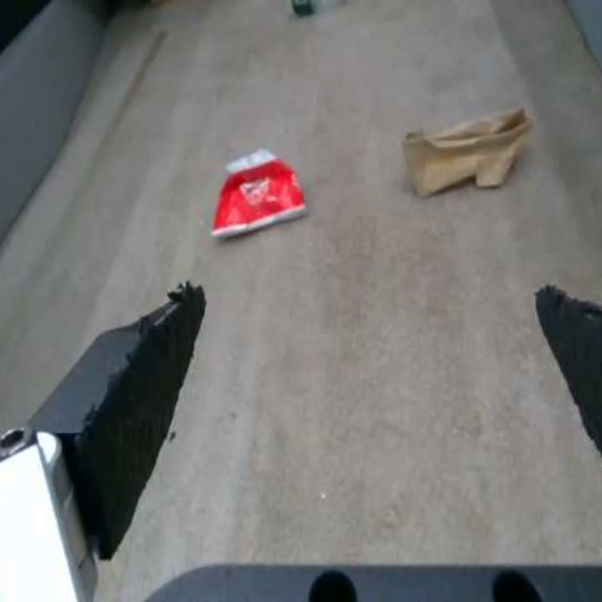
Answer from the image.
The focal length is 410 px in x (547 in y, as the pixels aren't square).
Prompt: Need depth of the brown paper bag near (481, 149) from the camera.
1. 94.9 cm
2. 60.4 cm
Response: 2

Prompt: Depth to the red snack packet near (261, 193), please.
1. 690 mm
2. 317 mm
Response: 1

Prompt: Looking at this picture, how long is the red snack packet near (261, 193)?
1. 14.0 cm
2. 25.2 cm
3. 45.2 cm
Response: 1

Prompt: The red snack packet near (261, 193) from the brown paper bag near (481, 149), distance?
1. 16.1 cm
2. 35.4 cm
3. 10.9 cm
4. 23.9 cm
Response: 2

